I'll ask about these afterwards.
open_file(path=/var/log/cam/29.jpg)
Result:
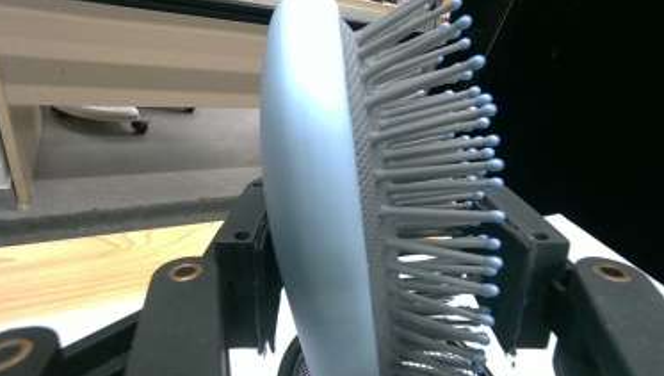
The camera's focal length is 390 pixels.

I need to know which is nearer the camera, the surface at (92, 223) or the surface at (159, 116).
surface at (92, 223)
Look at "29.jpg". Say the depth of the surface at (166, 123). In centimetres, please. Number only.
180.3
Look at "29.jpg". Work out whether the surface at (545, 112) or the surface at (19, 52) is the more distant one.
surface at (545, 112)
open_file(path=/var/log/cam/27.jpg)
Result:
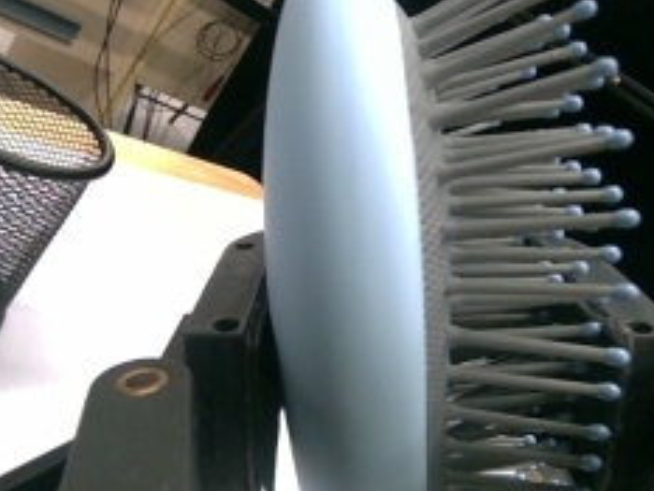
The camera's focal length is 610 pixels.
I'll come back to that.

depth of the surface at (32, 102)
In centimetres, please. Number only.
25.8
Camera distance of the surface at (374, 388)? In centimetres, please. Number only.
6.9
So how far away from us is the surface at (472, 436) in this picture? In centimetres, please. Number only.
8.3
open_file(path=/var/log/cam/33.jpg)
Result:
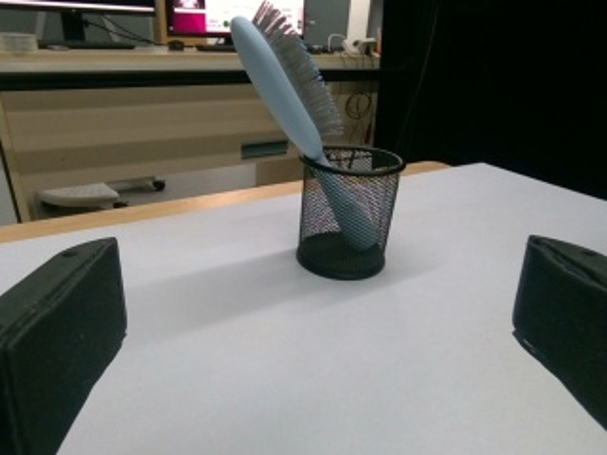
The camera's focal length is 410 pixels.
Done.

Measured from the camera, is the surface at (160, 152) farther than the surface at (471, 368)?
Yes
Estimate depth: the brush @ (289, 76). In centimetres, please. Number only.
29.0
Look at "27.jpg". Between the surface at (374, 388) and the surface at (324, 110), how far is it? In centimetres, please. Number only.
3.2
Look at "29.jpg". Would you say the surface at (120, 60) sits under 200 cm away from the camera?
Yes
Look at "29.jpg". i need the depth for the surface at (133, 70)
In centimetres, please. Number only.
111.8
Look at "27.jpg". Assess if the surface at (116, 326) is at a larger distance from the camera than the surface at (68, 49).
No
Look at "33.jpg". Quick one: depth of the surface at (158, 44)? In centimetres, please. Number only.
163.7
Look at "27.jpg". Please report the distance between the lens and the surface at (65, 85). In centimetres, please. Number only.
153.2
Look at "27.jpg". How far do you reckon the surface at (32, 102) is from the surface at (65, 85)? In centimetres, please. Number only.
142.3
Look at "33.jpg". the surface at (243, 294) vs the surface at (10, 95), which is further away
surface at (10, 95)
